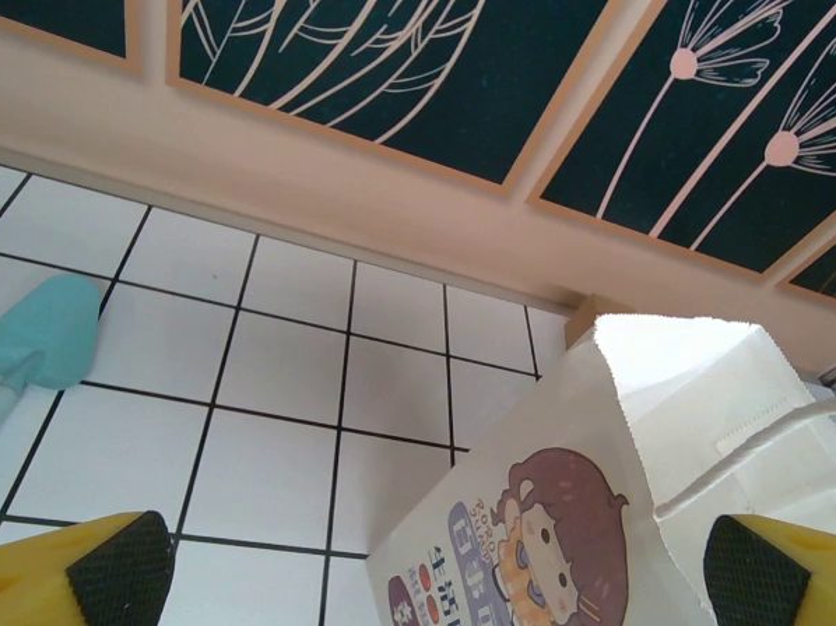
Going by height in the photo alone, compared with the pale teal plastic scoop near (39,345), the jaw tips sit lower.
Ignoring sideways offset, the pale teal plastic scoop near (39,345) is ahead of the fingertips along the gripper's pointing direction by 27.5 centimeters.
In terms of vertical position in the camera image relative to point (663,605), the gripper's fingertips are further up.
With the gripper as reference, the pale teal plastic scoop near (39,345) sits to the left.
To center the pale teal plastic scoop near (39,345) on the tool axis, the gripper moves 28.0 centimeters to the left and 10.5 centimeters down.
